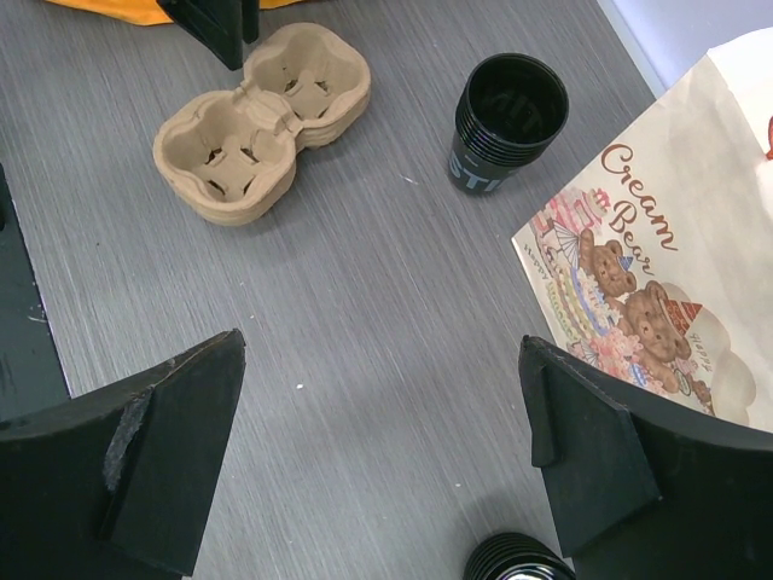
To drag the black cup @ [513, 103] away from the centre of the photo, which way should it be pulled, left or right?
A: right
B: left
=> A
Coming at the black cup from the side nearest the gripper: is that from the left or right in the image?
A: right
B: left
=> B
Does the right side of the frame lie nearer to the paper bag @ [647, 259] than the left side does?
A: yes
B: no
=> A
